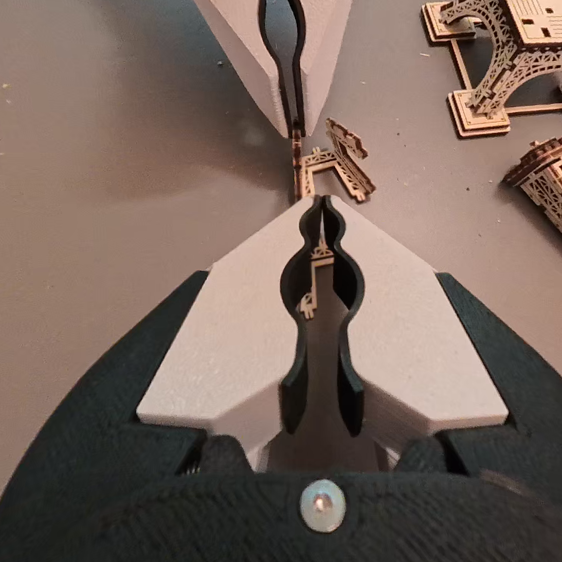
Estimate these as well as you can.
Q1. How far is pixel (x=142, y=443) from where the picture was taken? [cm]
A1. About 6.7 cm.

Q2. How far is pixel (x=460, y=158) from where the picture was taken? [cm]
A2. About 17.0 cm.

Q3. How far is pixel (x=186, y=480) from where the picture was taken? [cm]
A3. About 5.7 cm.

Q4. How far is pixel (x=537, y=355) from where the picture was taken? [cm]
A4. About 7.2 cm.

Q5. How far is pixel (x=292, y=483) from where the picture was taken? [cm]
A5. About 5.6 cm.

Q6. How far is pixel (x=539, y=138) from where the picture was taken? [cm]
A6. About 17.0 cm.

